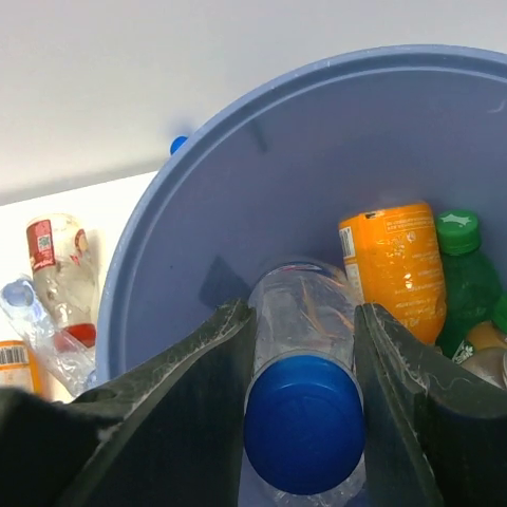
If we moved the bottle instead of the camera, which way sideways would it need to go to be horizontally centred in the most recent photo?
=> left
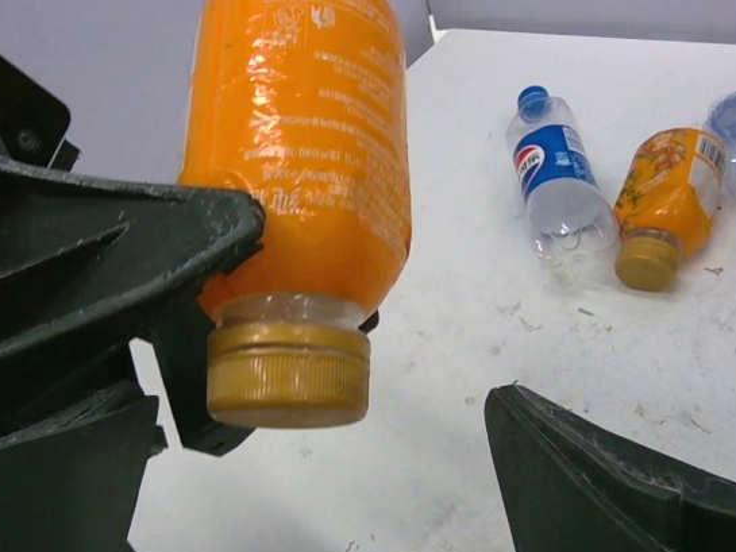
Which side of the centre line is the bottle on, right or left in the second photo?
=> right
